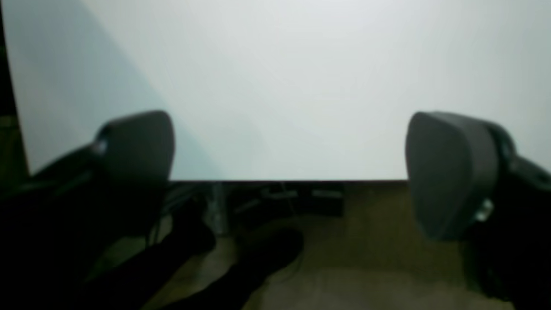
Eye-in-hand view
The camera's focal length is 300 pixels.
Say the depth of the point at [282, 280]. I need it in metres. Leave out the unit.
1.058
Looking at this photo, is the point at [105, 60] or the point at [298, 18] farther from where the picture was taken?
point at [105, 60]
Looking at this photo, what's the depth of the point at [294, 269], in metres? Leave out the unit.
1.035
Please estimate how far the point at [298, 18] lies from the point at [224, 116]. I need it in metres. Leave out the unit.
0.076
